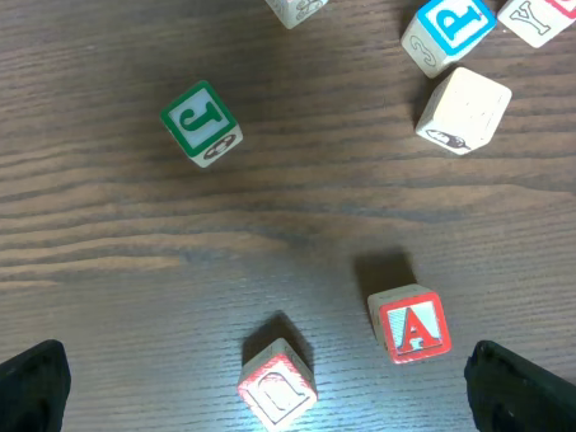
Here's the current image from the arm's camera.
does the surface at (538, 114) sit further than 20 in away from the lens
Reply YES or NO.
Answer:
NO
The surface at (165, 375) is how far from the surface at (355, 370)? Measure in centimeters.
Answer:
Best guess: 10.7 cm.
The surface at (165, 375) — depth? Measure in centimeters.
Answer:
Its depth is about 22.9 cm.
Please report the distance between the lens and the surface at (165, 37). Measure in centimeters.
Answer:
Roughly 23.7 cm from the viewpoint.
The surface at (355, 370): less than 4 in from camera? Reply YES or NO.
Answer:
NO
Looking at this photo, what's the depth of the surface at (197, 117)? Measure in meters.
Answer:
Depth: 0.203 m.
